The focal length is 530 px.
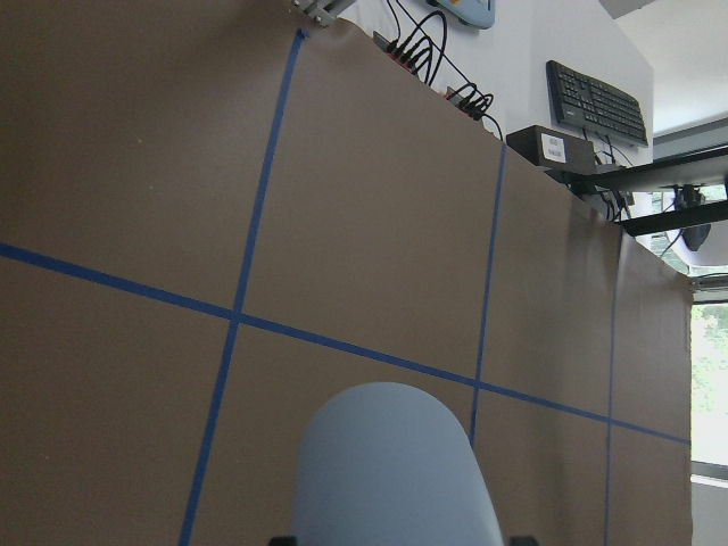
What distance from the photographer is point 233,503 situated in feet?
1.712

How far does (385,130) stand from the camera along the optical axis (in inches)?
27.73

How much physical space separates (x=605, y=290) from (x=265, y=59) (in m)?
0.798

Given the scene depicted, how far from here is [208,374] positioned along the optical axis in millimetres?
519

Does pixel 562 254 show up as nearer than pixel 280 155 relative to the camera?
No

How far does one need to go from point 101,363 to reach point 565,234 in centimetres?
80.7

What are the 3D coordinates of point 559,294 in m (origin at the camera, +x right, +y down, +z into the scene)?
(0.348, 0.034, 0.942)

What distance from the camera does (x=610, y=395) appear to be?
3.347ft

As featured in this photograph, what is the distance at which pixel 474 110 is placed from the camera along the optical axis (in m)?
0.932

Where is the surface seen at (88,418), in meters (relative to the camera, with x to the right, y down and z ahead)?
(-0.234, 0.121, 0.448)

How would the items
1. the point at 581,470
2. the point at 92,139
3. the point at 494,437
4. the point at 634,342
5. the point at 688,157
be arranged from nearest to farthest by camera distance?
the point at 92,139 < the point at 494,437 < the point at 688,157 < the point at 581,470 < the point at 634,342

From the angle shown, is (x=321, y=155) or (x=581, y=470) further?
(x=581, y=470)

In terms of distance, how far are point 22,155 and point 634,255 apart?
3.701 feet

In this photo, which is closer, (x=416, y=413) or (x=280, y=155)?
(x=416, y=413)

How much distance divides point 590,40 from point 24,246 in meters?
1.363

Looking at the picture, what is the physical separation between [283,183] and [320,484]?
0.468 m

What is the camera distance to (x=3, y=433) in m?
0.410

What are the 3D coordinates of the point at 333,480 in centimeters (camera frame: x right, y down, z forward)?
(-0.9, 6.3, 16.3)

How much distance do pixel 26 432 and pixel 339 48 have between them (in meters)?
0.536

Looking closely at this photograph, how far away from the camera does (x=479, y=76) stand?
39.51 inches

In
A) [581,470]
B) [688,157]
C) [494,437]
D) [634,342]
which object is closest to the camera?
[494,437]

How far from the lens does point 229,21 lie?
1.868ft

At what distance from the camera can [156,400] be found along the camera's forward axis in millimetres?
485
